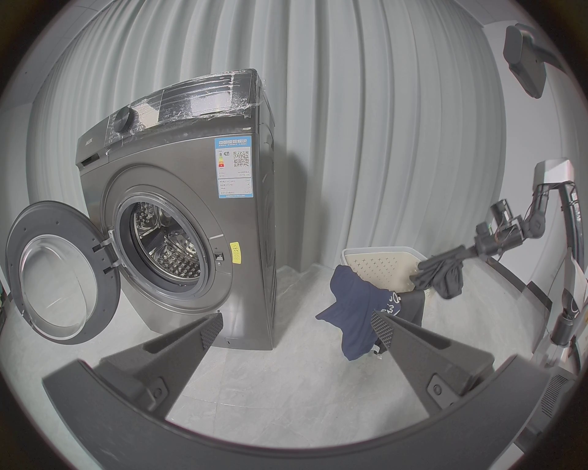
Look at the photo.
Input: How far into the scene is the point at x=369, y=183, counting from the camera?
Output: About 841 millimeters.
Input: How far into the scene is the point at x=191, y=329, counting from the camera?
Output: About 70 millimeters.
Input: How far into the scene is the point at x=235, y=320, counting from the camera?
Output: About 446 millimeters.
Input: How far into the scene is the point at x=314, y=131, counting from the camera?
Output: About 684 millimeters.
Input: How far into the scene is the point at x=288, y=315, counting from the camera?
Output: About 738 millimeters.
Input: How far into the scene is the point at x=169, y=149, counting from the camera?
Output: About 235 millimeters.
